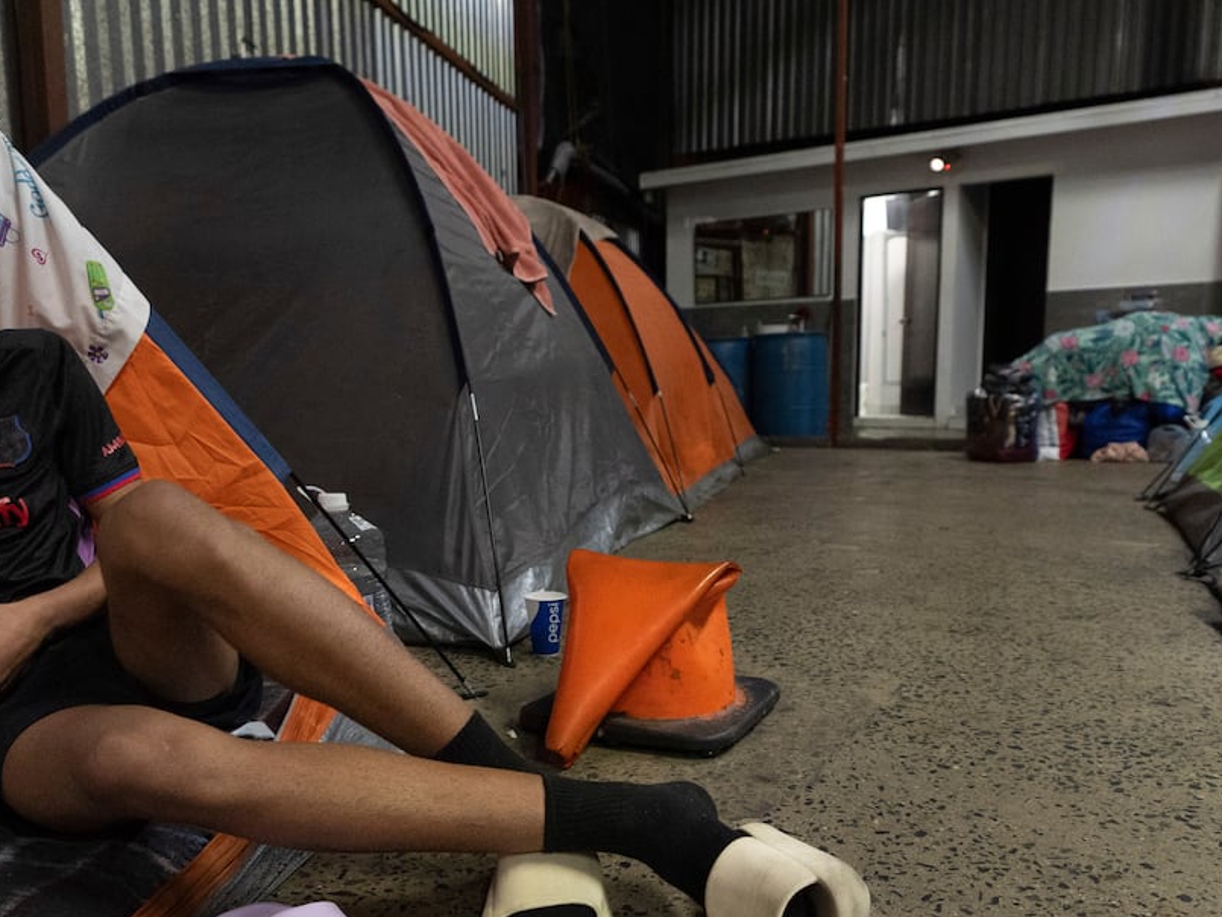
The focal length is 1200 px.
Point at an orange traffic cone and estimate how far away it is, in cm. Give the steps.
Position in the image: (647, 661)
Endpoints: (519, 714), (776, 682)
Span in the image = √((776 − 519)² + (714 − 682)²) = 259 px
Physical span ≈ 35.9 cm
Depth = focal length × physical span / span in the image = 1200 × 35.9 / 259 = 166.3 cm
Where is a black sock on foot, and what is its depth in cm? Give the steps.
Position in the image: (641, 826)
Endpoints: (545, 803), (726, 846)
Span in the image = √((726 − 545)² + (846 − 803)²) = 186 px
Physical span ≈ 17.5 cm
Depth = focal length × physical span / span in the image = 1200 × 17.5 / 186 = 112.9 cm
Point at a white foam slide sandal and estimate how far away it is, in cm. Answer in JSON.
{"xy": [768, 896], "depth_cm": 105.4}
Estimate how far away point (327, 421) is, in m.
2.309
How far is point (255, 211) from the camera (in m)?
2.363
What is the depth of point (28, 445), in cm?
139.9
